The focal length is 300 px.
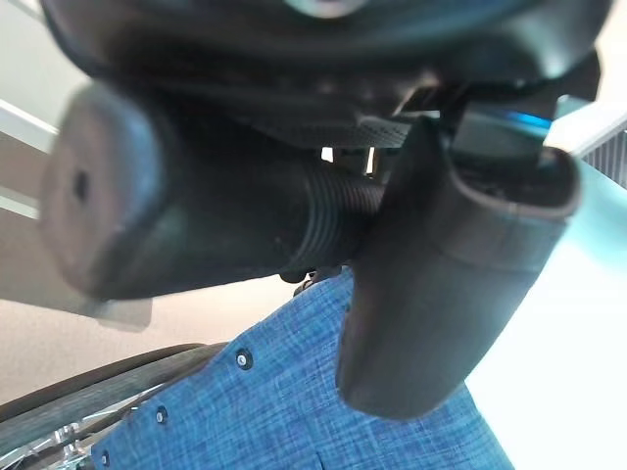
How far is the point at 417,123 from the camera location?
0.198 feet

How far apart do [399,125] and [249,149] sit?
38 mm

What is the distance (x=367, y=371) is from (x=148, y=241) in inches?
2.31

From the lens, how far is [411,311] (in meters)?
0.06

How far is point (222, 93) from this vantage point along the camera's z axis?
1.96 inches

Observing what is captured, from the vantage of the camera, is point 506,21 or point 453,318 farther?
point 453,318

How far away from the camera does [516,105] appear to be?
5.2 centimetres

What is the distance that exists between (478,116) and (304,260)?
0.04 metres

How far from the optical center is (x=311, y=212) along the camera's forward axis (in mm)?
61

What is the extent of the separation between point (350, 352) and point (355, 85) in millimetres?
63

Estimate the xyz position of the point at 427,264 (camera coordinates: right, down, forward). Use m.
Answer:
(0.020, 0.004, 0.060)

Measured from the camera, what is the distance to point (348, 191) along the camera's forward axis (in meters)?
0.07

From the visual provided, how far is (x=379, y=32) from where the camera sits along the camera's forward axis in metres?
0.04

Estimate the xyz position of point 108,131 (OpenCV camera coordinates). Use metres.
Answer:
(-0.030, -0.016, 0.041)

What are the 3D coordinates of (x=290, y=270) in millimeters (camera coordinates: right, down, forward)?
(-8, 5, 65)

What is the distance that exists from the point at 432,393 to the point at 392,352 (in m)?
0.02

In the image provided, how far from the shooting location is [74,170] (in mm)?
42

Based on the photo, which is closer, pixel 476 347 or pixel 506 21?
pixel 506 21

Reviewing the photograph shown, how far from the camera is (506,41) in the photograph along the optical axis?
0.04 metres

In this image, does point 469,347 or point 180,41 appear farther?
point 469,347
